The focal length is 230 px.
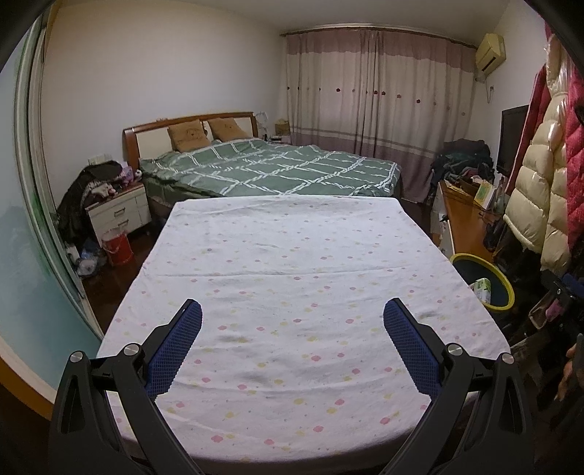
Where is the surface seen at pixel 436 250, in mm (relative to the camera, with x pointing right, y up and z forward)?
(334, -22, 432)

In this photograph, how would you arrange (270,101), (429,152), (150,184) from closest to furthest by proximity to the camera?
(150,184)
(429,152)
(270,101)

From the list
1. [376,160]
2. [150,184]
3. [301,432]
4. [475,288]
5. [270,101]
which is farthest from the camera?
[270,101]

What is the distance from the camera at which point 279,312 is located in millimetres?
296

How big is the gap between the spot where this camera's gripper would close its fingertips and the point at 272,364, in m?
0.14

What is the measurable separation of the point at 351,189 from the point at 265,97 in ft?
8.92

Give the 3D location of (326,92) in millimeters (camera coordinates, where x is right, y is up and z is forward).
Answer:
(546, 2192, 2768)

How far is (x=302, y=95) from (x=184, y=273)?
3516 millimetres

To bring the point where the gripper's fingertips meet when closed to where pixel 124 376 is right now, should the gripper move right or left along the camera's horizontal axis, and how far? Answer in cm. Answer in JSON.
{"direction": "left", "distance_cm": 5.2}

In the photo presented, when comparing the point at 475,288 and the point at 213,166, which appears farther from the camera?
the point at 213,166

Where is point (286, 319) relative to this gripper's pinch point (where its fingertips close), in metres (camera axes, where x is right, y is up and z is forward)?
(-0.004, -0.069, 0.155)

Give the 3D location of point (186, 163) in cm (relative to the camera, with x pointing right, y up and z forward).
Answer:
(-91.7, 69.4, 177.0)

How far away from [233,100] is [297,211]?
9.192ft

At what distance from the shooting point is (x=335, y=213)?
0.56m

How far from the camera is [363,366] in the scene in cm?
22.3

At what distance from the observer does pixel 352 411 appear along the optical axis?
17.5 centimetres

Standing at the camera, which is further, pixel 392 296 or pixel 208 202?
pixel 208 202

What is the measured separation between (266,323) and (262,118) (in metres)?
3.45

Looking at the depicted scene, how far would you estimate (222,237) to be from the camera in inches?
17.99

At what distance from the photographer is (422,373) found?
6.4 cm

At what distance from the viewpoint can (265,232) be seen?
0.47m

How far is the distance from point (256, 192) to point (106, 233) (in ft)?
4.43

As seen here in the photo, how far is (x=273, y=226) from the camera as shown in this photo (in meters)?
0.50

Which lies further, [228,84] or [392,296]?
[228,84]

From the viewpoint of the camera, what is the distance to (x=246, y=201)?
56.8 cm

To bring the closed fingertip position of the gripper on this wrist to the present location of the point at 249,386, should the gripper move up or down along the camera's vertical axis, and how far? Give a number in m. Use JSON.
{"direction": "down", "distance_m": 0.120}

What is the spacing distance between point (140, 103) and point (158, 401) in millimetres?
2489
